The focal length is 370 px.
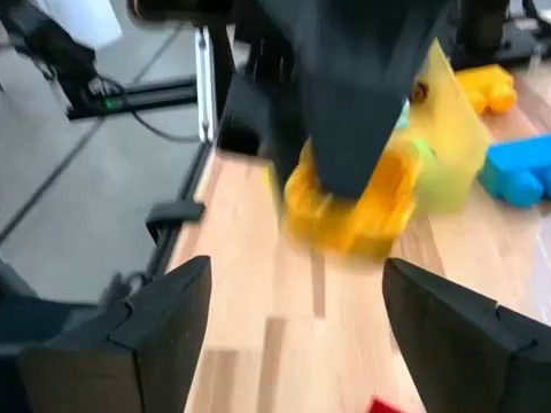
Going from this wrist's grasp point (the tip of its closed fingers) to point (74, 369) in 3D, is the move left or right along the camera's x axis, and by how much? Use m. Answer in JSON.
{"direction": "left", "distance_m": 0.030}

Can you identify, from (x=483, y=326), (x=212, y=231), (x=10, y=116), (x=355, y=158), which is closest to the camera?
(x=483, y=326)

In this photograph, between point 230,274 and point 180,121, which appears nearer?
point 230,274

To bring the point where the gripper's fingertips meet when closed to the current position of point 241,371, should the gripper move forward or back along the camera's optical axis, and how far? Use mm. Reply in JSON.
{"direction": "forward", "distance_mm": 146}

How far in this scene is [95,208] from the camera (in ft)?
6.184

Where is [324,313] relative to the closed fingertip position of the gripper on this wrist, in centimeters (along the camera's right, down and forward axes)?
(2.9, 6.1, 16.8)

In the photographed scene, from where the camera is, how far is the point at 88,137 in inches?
99.18

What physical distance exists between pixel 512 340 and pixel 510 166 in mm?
305

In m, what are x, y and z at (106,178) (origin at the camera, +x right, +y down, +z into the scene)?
(-0.964, -0.159, 2.090)

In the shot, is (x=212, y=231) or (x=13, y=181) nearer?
(x=212, y=231)

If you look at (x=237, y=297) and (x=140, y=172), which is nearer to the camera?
(x=237, y=297)

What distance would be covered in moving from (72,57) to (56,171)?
6.460 ft

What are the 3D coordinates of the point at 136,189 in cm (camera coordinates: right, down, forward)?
(-73.9, -8.8, 195.2)

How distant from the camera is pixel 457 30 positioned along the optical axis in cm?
50.6

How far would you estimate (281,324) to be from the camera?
0.908 feet

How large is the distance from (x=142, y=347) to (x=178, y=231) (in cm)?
32.1

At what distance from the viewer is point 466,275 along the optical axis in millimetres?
282

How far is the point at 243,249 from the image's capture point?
33.9cm

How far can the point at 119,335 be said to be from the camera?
60 mm

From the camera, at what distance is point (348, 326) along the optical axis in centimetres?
26.7

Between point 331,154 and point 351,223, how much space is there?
0.020m

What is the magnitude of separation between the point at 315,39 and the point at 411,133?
35.1cm

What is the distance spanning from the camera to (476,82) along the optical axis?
0.432 m

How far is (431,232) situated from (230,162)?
0.239 m

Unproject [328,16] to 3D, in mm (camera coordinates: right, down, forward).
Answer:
(15, -54, 106)

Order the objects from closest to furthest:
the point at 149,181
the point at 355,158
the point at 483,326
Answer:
the point at 483,326, the point at 355,158, the point at 149,181

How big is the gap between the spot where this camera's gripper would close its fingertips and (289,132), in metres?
0.060
